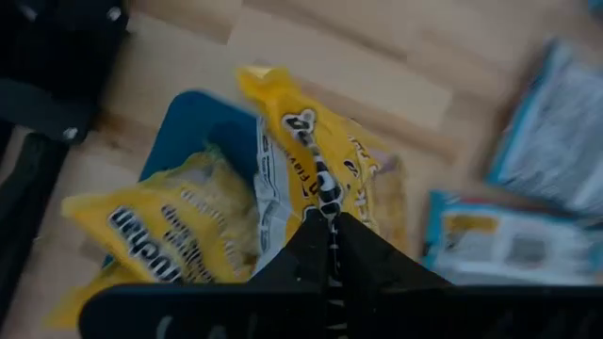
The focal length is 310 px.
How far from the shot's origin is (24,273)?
0.28 m

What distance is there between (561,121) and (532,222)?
8.4 cm

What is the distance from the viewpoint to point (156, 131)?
274mm

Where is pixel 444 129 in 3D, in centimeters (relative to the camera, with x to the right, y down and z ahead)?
(12.6, -3.9, 27.3)

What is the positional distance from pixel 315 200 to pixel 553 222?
23.9 cm

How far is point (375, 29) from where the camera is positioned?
0.27m

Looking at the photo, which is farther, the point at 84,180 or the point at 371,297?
the point at 84,180

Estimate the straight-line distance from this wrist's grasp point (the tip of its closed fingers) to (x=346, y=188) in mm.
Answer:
17

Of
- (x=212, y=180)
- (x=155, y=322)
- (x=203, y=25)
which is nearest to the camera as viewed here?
(x=155, y=322)

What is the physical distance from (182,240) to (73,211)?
0.06 meters

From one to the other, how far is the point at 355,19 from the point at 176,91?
0.17 meters

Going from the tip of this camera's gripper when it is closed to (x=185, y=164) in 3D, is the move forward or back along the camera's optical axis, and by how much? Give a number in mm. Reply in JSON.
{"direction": "forward", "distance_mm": 114}

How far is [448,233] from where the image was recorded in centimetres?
25.6

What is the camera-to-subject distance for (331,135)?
0.13 m

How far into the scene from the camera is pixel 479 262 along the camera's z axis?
9.68 inches

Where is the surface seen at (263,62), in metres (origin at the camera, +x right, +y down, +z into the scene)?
(-0.036, -0.098, 0.270)

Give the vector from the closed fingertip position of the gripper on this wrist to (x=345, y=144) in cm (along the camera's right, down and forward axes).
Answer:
(0.7, -3.1, 2.0)

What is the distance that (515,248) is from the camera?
0.24m

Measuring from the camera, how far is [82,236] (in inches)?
10.97

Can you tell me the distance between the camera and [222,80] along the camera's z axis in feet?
0.89

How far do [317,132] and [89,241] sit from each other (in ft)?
0.88

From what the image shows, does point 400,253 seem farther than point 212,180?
No

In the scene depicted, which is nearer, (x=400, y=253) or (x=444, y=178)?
(x=400, y=253)

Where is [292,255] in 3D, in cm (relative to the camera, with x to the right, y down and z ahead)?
(-0.3, 1.9, 7.0)

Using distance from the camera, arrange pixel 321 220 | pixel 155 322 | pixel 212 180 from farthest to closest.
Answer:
pixel 212 180
pixel 321 220
pixel 155 322

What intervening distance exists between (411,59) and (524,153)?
0.403 ft

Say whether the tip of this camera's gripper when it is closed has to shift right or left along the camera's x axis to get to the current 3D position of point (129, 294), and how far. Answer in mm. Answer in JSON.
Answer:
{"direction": "left", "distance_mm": 30}
